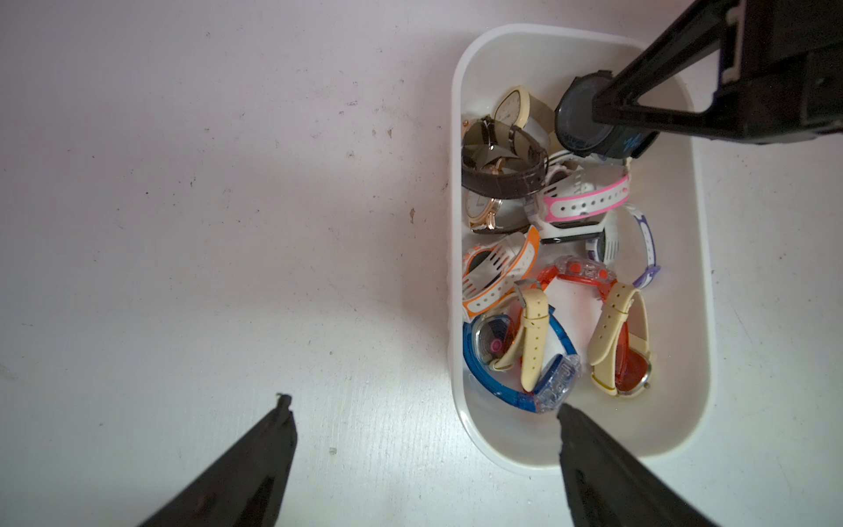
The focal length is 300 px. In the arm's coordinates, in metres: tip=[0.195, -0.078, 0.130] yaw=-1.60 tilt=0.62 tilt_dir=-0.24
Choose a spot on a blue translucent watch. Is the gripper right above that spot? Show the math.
Blue translucent watch: at (484, 333)
Going straight down, the gripper lands at: (397, 357)
Gap right in the picture: about 0.061 m
Gap up in the picture: about 0.017 m
Picture right, in the arm's axes = (cos(yaw), sin(yaw)) = (cos(-1.60), sin(-1.60)) = (-0.029, -1.000)
Picture up, in the arm's axes = (-sin(yaw), cos(yaw)) = (1.000, -0.029)
Move = gap right * picture right + gap up * picture up = 0.061 * (-0.029, -1.000) + 0.017 * (1.000, -0.029) = (0.015, -0.061) m
New position = tip + move = (0.195, -0.078) + (0.015, -0.061) = (0.210, -0.139) m
Distance to move = sqrt(0.015^2 + (-0.061)^2) = 0.063 m
Lined up (within 0.02 m)? 0.063 >= 0.02, so no
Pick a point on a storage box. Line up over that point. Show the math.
Storage box: at (537, 57)
Going straight down, the gripper lands at: (397, 357)
Gap right in the picture: about 0.088 m
Gap up in the picture: about 0.193 m
Picture right, in the arm's axes = (cos(yaw), sin(yaw)) = (cos(-1.60), sin(-1.60)) = (-0.029, -1.000)
Picture up, in the arm's axes = (-sin(yaw), cos(yaw)) = (1.000, -0.029)
Move = gap right * picture right + gap up * picture up = 0.088 * (-0.029, -1.000) + 0.193 * (1.000, -0.029) = (0.190, -0.094) m
New position = tip + move = (0.195, -0.078) + (0.190, -0.094) = (0.385, -0.172) m
Distance to move = sqrt(0.190^2 + (-0.094)^2) = 0.212 m
Lined up before the move (within 0.02 m)? 0.212 >= 0.02, so no
